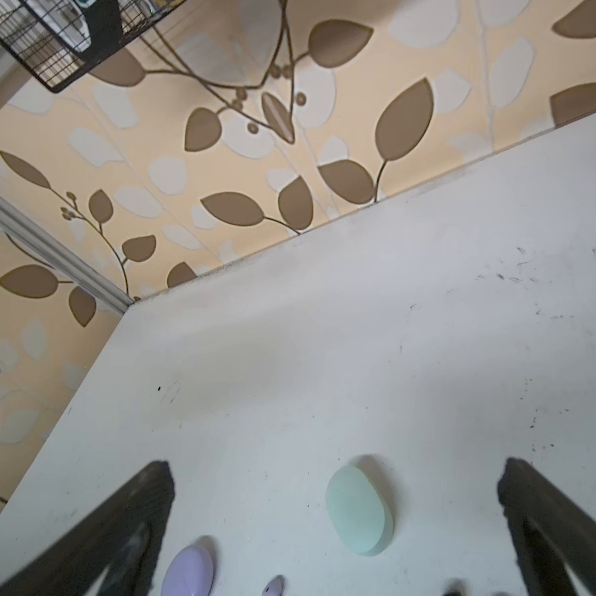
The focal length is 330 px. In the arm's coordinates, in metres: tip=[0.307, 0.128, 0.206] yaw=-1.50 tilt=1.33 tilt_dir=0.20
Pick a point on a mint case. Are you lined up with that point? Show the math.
Mint case: pixel (358, 510)
Spot straight below the gripper: (477, 590)
Error right in the image ≈ -0.069 m
Error up in the image ≈ 0.046 m
Image right, in the arm's axes = (cos(yaw), sin(yaw)) = (cos(-1.50), sin(-1.50)) = (0.071, -0.997)
Image up, in the arm's axes = (-sin(yaw), cos(yaw)) = (0.997, 0.071)
Move = error right · image right + error up · image up = -0.069 · (0.071, -0.997) + 0.046 · (0.997, 0.071) = (0.041, 0.072) m
New position = tip + move = (0.307, 0.128) + (0.041, 0.072) = (0.348, 0.200) m
Length of the move = √(0.041² + 0.072²) = 0.083 m
Lined up (within 0.02 m)? 0.083 ≥ 0.02, so no
